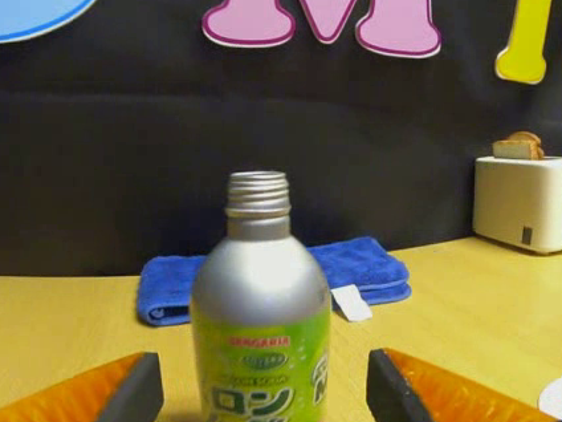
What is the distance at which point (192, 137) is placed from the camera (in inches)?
19.88

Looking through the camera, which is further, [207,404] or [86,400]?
[207,404]

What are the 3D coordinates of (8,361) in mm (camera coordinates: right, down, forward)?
(-252, 171, 318)

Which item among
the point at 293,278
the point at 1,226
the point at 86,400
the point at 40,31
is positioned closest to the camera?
the point at 86,400

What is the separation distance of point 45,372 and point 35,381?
1.8cm

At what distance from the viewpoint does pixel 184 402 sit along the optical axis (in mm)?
299

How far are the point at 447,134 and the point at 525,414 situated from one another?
612 mm

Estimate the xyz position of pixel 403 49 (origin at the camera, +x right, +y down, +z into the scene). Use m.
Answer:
(0.180, -0.258, 0.551)

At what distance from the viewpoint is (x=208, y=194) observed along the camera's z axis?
54.2 cm

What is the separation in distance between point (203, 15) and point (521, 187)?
1.893 feet

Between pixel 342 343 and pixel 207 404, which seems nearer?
pixel 207 404

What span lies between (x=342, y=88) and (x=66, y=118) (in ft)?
1.18

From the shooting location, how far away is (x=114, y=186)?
1.636 feet

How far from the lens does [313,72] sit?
20.66 inches

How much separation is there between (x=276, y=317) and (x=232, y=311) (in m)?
0.02

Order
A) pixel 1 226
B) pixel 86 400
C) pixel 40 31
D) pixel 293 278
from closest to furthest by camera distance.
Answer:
pixel 86 400 → pixel 293 278 → pixel 40 31 → pixel 1 226

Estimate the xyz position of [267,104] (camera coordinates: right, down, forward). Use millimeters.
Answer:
(-17, -153, 520)

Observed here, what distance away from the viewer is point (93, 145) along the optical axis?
46.7cm

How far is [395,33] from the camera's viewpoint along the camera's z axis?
537 mm

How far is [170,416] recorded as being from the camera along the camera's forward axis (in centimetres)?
27.8

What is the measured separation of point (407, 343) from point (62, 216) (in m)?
0.44

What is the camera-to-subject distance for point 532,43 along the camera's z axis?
63.3 centimetres

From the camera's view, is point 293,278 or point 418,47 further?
point 418,47
